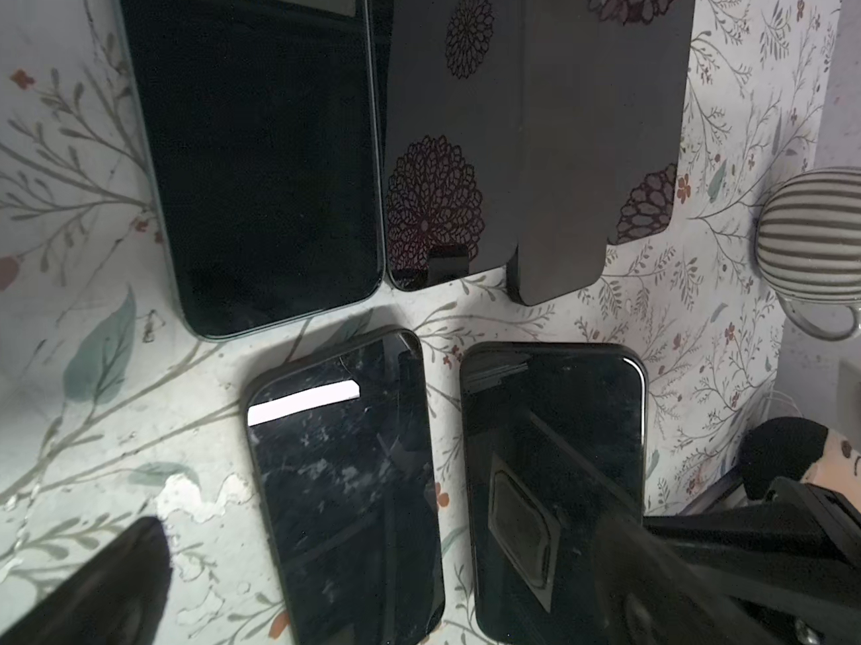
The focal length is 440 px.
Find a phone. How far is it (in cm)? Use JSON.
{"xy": [338, 408], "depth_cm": 16.2}
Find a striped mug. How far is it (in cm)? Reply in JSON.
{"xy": [832, 234], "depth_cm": 32.4}
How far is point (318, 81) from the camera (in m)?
0.138
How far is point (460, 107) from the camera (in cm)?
16.9
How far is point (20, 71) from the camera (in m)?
0.105
